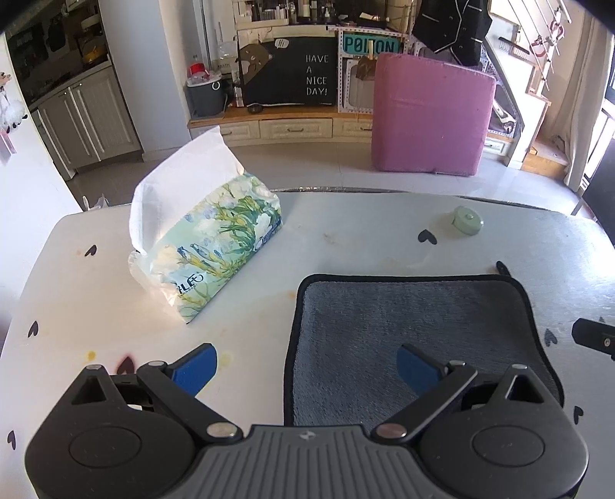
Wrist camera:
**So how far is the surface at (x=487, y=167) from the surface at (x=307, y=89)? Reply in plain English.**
Roughly 1411 millimeters in a straight line.

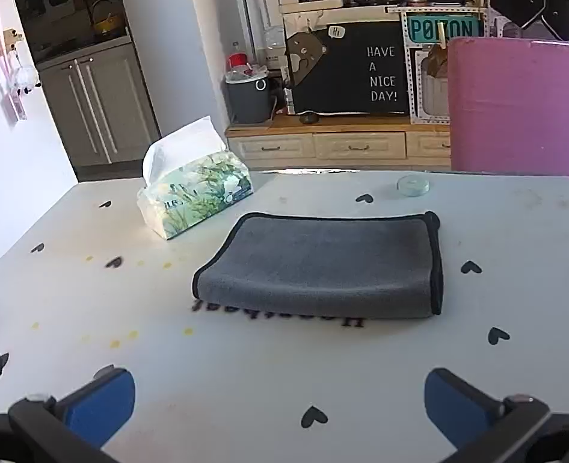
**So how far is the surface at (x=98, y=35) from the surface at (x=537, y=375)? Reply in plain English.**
Roughly 2736 millimeters in a straight line.

